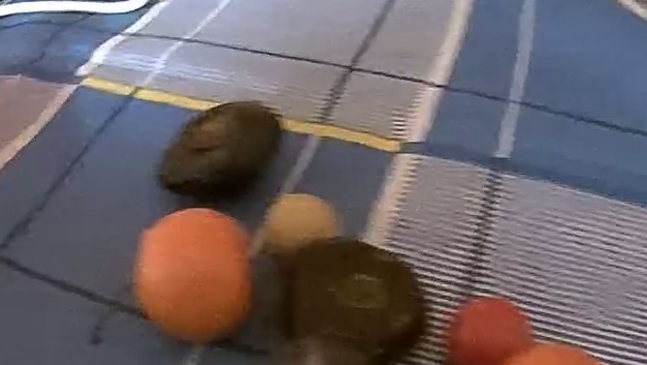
The dark round fruit seen at (x=227, y=143) measures four centimetres across.
The distance between the lens and the dark round fruit seen at (x=227, y=143) is twenty-two centimetres.
